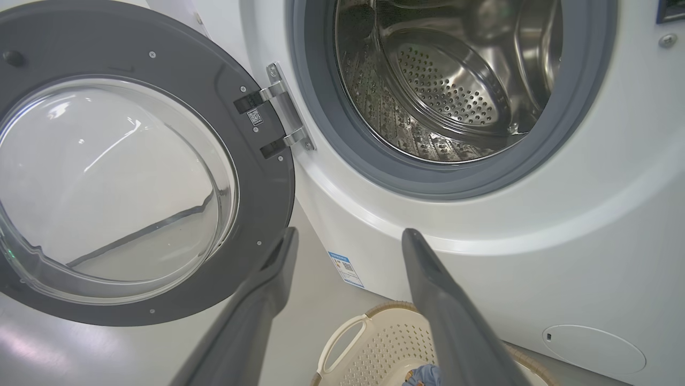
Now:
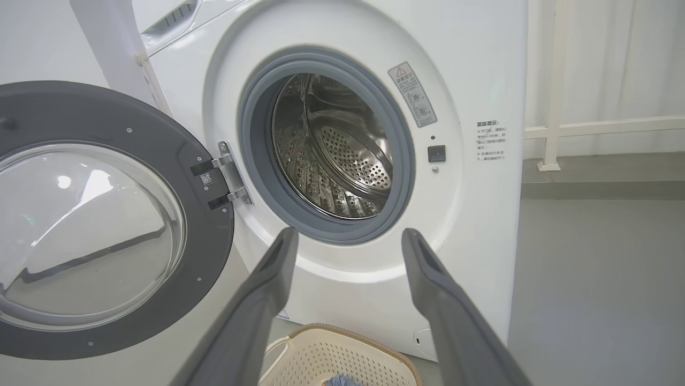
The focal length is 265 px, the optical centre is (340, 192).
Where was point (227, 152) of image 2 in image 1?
[278, 79]
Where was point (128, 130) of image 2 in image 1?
[151, 54]
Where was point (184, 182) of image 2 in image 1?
[228, 122]
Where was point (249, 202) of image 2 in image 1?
[311, 148]
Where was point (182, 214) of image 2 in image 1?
[230, 164]
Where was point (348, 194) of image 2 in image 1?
[433, 135]
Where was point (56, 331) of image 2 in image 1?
[111, 296]
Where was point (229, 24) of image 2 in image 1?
out of view
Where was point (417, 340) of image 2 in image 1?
[548, 335]
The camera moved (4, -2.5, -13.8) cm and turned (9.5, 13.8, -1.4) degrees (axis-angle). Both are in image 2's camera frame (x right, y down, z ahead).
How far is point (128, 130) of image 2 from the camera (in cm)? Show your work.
Match in image 1: (151, 54)
Lens distortion: small
Without the rotation = (151, 54) rotated by (-9.5, -13.8, 1.4) degrees = (59, 76)
Disparity in x = 59 - 128 = -69 px
Pixels from centre = 59 - 340 = -281 px
Depth = (focal length * move right - pixels from centre * move ahead) / disparity = (265 * 4 - (-281) * (-13.8)) / (-69) = (1060 - 3877.8) / (-69) = -2817.8 / (-69) = 40.8 cm
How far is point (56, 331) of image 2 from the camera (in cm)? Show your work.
Match in image 1: (111, 296)
Lens distortion: too large to triangulate
Estimated depth: about 38.5 cm
